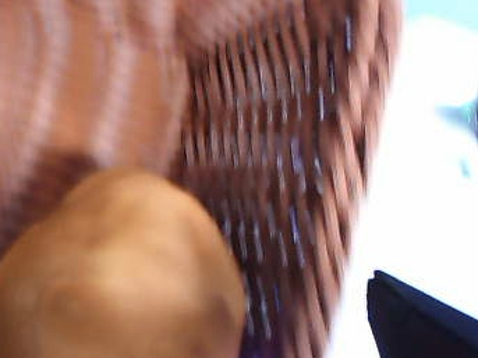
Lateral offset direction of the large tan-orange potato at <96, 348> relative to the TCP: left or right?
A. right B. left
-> B. left
